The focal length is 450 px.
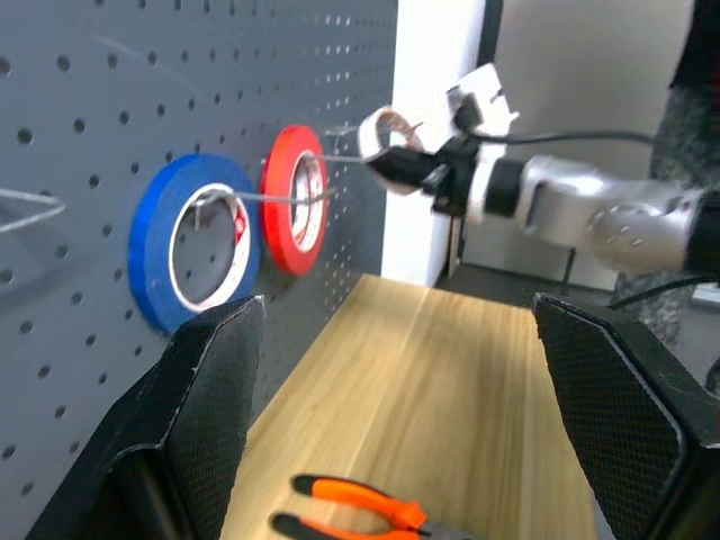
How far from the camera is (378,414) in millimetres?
423

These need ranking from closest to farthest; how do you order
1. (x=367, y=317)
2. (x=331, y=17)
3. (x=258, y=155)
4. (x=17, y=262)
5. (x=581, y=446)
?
(x=581, y=446) < (x=17, y=262) < (x=258, y=155) < (x=331, y=17) < (x=367, y=317)

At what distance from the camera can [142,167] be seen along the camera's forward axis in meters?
0.226

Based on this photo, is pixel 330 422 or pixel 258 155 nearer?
pixel 258 155

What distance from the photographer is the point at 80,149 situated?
0.629 feet

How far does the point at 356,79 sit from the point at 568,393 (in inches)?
18.01

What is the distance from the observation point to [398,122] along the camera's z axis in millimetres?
395

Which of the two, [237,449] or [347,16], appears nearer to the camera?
[237,449]

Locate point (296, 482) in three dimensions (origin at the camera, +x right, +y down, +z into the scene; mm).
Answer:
(-49, 169, 350)

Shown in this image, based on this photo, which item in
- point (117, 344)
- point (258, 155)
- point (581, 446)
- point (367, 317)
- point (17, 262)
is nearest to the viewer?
point (581, 446)

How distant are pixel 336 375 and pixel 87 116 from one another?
0.341 meters

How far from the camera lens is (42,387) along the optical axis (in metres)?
0.200

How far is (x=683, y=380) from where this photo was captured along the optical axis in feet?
0.214

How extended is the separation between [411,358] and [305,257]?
0.186m

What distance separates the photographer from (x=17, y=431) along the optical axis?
195 mm

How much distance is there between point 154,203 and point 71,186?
1.65 inches

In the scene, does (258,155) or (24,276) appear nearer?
(24,276)

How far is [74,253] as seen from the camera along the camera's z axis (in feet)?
0.653

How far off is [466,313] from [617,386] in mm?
533

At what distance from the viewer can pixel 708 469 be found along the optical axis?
5.6cm

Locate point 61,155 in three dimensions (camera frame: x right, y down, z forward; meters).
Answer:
(-0.124, -0.048, 0.184)

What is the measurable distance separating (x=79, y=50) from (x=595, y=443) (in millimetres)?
225

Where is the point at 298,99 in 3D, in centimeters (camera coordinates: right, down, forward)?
(-5.0, -14.3, 37.2)
